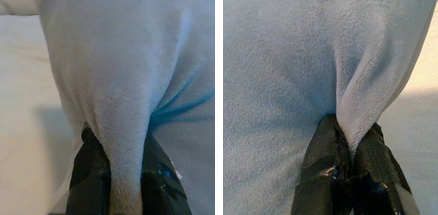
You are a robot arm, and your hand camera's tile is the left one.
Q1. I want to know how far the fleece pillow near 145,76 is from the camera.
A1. 6.9 centimeters

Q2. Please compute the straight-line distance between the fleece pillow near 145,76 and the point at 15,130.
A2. 33.9 centimeters

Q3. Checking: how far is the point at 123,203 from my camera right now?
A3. 5.7 centimeters

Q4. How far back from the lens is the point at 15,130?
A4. 34.2 centimeters

